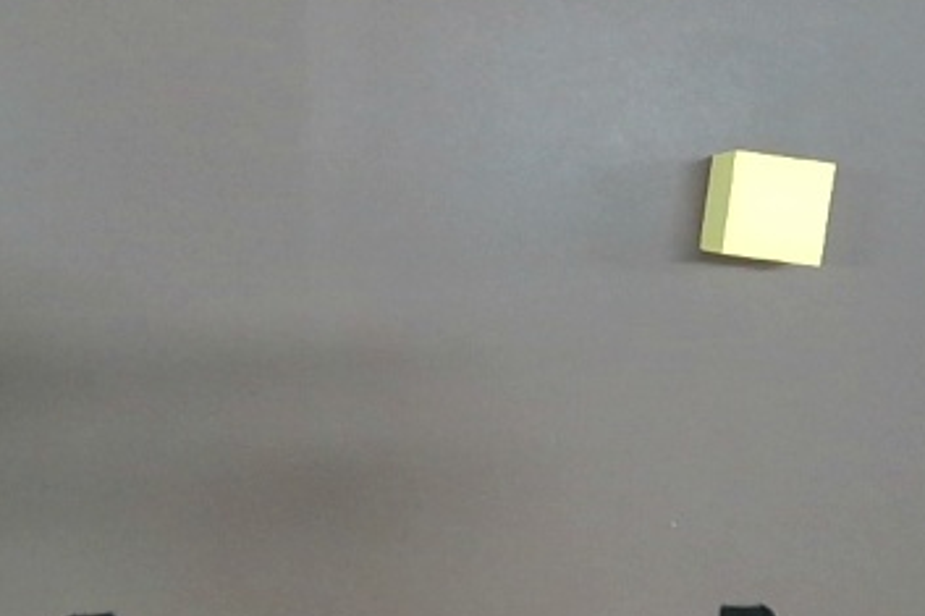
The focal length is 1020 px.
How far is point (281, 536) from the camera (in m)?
0.667
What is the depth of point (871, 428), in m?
0.668
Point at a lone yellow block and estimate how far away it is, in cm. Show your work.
Position in the image: (769, 211)
Endpoints: (759, 260), (774, 156)
Span in the image = √((774 - 759)² + (260 - 156)²) = 105 px
Physical span ≈ 6.1 cm
Depth = focal length × physical span / span in the image = 1020 × 6.1 / 105 = 59.3 cm
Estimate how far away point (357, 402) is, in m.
0.661
